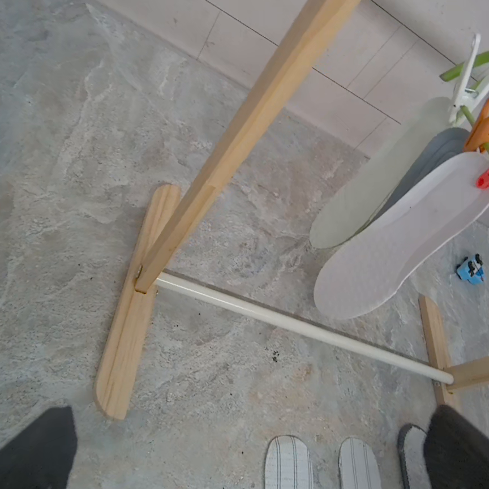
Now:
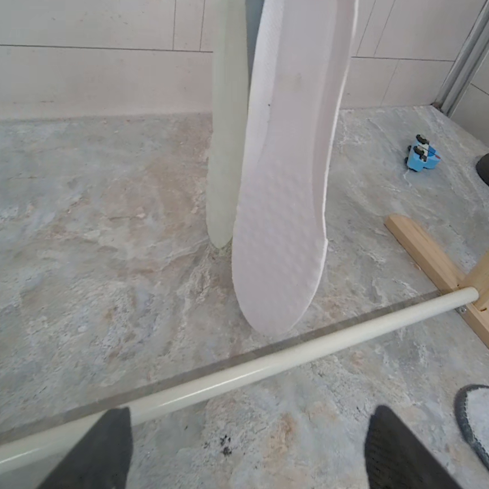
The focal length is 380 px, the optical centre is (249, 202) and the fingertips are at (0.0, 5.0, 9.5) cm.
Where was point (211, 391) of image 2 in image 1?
[280, 324]
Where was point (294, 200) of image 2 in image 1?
[390, 261]
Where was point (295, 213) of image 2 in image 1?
[386, 268]
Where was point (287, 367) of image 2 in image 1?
[322, 340]
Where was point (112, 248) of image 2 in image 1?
[254, 205]
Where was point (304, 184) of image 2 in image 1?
[402, 258]
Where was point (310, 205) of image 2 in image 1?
[397, 272]
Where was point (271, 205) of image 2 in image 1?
[375, 254]
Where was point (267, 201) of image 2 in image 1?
[374, 250]
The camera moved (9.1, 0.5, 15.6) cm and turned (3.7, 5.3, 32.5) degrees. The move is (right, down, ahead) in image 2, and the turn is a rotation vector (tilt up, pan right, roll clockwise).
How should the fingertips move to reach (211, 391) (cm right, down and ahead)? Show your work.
Match in image 1: (280, 324)
Lens distortion: small, but non-square pixels can throw off triangulation
Depth by eye ~ 24.7 cm
Right of the camera ~ -2.4 cm
Down from the camera ~ 11.5 cm
From the fingertips = (right, down, depth) - fingertips = (-2.4, 11.5, 24.7) - (0.0, 5.0, 9.5) = (-2.4, 6.5, 15.2) cm
If I closed now, would that point be between the fingertips? no
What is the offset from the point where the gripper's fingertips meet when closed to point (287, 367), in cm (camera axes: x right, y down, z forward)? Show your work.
Match in image 1: (322, 340)
Lens distortion: small, but non-square pixels can throw off triangulation
Depth by eye ~ 27.0 cm
Right of the camera ~ 2.7 cm
Down from the camera ~ 10.9 cm
From the fingertips = (right, down, depth) - fingertips = (2.7, 10.9, 27.0) - (0.0, 5.0, 9.5) = (2.7, 5.9, 17.5) cm
If I closed now, would that point be between the fingertips? no
